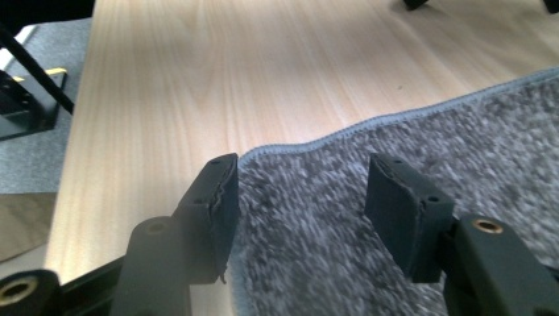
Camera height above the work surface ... 11.3 cm.
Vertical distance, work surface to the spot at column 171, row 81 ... 0.0 cm.
